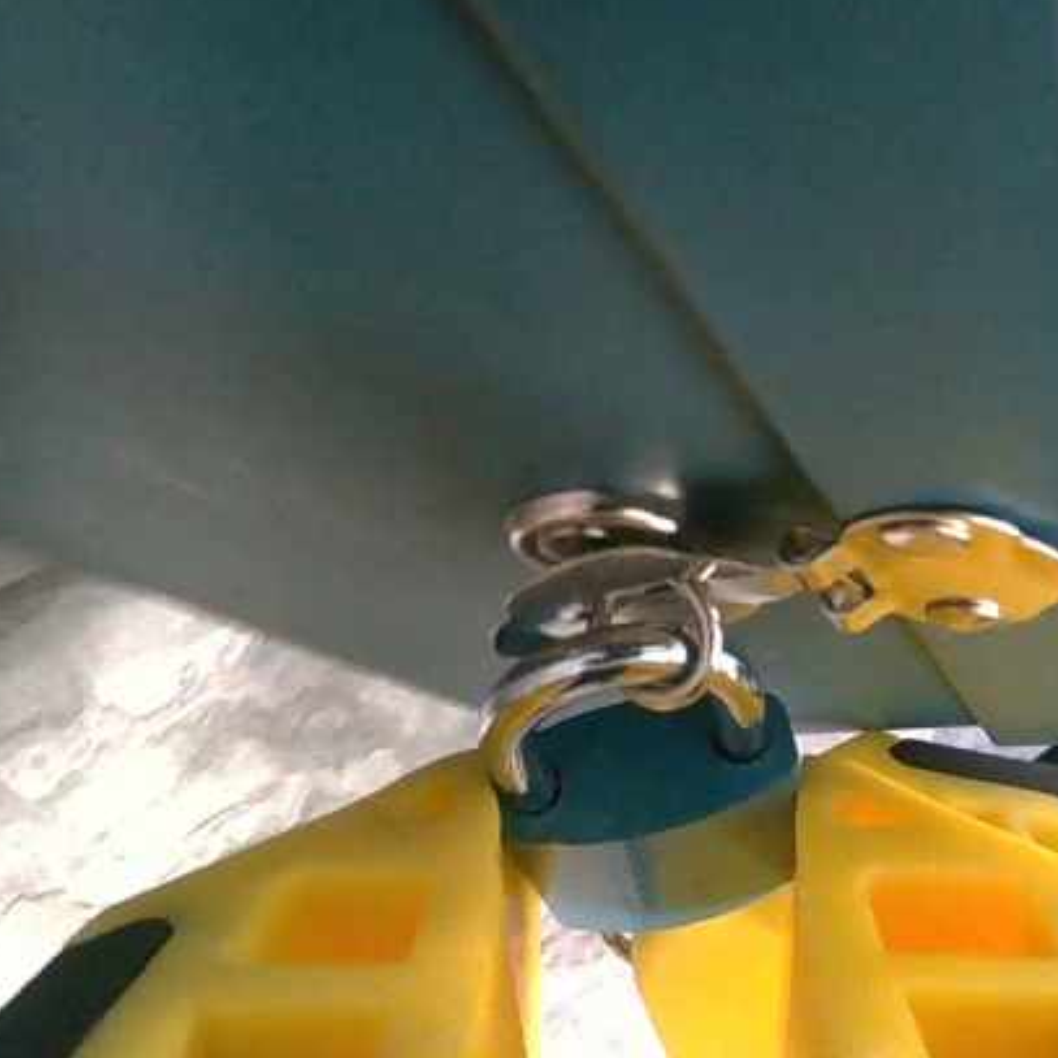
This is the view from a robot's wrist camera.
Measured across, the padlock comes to 24 millimetres.
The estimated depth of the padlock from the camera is 77 millimetres.
